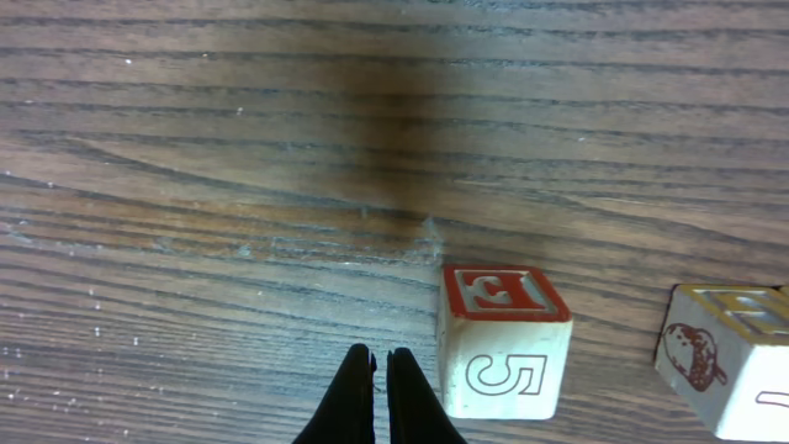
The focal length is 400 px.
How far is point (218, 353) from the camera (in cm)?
13.6
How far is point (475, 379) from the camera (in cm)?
9.9
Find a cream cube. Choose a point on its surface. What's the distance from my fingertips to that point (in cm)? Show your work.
Where the fingertips would meet: pixel (390, 367), depth ≈ 9.5 cm
Cream cube: pixel (506, 320), depth ≈ 9.5 cm
Ahead = object depth − fingertip depth = 9.5 − 9.5 = 0.0 cm
Right of the fingertips ≈ 2.8 cm
Down from the fingertips ≈ -1.1 cm
Total distance = √(ahead² + right² + down²) = √(0.0² + 2.8² + (-1.1)²) = 3.0 cm
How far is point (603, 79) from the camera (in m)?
0.10
